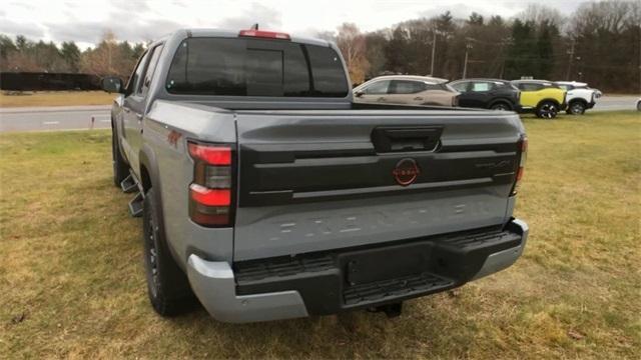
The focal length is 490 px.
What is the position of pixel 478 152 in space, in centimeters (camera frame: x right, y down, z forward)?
(87, -15, 274)

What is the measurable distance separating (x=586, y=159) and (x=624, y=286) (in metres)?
6.91

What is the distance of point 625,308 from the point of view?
3670mm

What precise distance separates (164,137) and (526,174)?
7.09 m

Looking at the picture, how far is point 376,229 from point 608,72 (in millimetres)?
84893

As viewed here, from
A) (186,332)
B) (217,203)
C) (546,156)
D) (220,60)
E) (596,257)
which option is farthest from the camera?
(546,156)

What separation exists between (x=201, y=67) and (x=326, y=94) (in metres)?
1.10

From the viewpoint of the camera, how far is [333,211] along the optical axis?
242 cm

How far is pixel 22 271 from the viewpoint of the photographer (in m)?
4.01

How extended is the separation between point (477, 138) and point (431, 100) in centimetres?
1376

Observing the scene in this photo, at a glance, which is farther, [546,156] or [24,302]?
[546,156]

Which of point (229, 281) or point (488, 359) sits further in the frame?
point (488, 359)

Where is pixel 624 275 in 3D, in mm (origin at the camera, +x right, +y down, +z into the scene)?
(2620, 824, 4258)

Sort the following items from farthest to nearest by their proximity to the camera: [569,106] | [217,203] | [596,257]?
[569,106] → [596,257] → [217,203]

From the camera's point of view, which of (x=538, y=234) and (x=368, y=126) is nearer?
(x=368, y=126)

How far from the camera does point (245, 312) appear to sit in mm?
2246

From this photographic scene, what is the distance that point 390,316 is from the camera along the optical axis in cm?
294

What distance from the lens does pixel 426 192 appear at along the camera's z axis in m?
2.63

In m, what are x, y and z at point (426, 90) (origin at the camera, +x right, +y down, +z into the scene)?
(3.48, -2.95, 16.25)

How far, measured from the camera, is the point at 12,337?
3061 mm

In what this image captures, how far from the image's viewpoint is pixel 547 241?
501 cm

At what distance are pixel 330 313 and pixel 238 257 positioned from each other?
1.73 feet

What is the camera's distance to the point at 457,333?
3246mm
